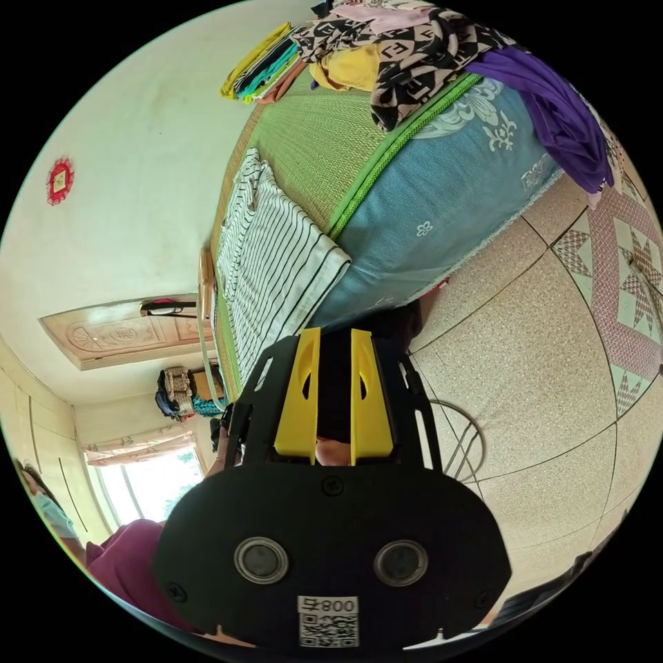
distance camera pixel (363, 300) 34.0 centimetres
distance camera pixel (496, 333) 51.2 centimetres
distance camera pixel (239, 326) 65.2 centimetres
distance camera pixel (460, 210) 19.4 centimetres
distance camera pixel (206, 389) 247.2 centimetres
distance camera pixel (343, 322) 42.7 centimetres
